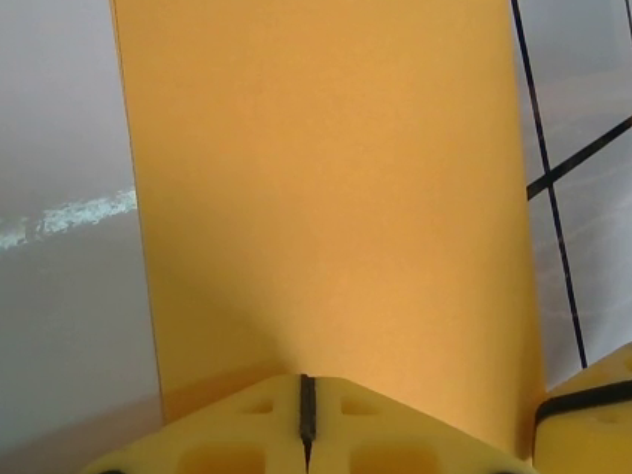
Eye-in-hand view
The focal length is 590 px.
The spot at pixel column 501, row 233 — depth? Approx. 14.3 centimetres
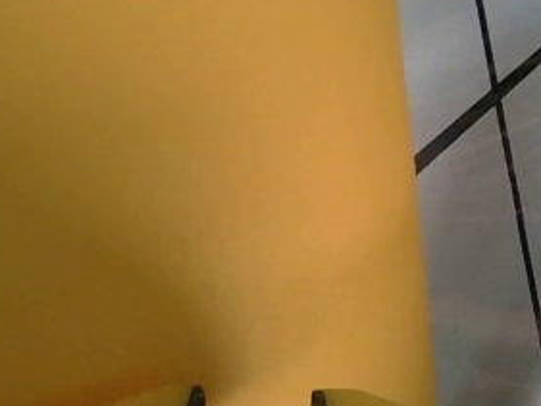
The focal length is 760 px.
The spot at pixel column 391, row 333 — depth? Approx. 13.9 centimetres
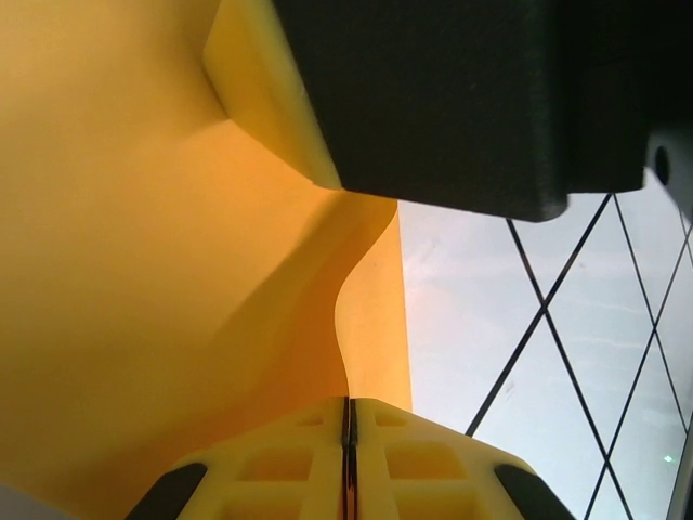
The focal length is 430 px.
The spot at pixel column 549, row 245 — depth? Approx. 18.6 centimetres
